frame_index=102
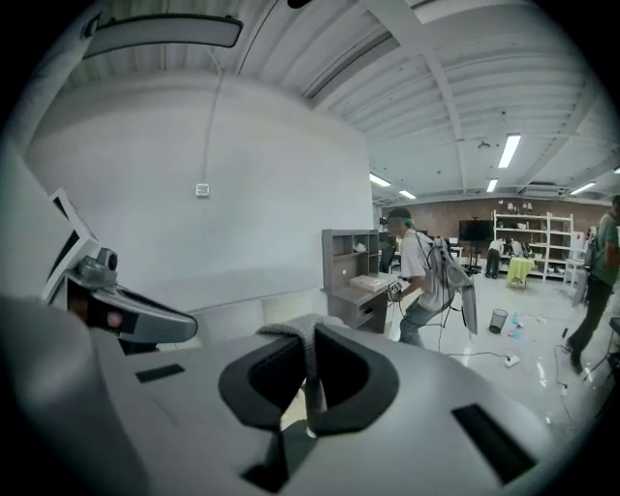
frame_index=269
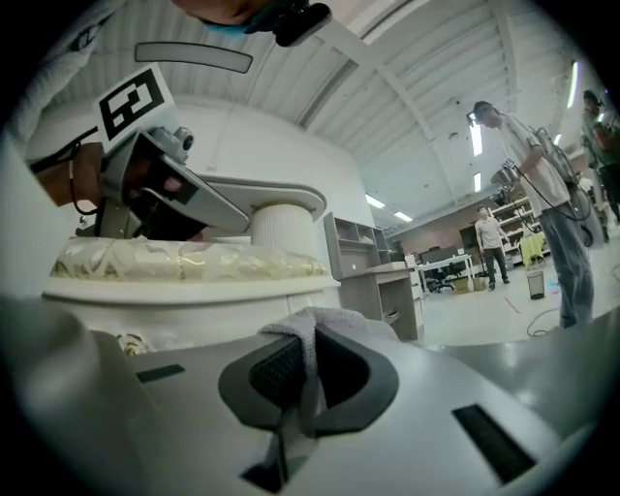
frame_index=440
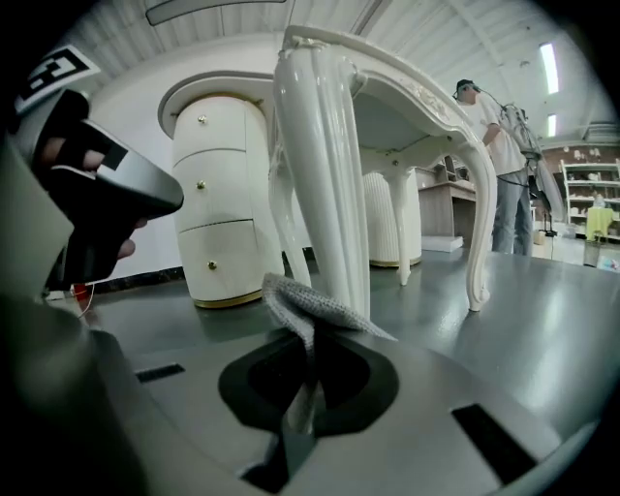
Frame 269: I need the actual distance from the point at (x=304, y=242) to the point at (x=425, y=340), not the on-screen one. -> 160 centimeters
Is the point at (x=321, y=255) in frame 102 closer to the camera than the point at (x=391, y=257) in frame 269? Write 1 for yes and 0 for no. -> 1
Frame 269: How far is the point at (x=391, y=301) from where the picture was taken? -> 138 centimeters
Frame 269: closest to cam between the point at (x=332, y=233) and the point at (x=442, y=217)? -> The point at (x=332, y=233)
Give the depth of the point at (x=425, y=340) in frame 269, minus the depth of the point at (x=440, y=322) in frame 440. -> 89 centimeters
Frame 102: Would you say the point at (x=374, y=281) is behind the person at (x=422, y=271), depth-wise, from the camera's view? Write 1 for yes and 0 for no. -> 1
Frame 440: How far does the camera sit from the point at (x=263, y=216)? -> 46 centimeters
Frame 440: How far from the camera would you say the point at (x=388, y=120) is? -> 20 centimeters
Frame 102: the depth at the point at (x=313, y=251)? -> 138 centimeters
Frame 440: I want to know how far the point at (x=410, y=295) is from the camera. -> 34 centimeters
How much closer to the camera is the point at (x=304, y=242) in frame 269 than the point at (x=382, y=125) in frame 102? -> 113 centimeters
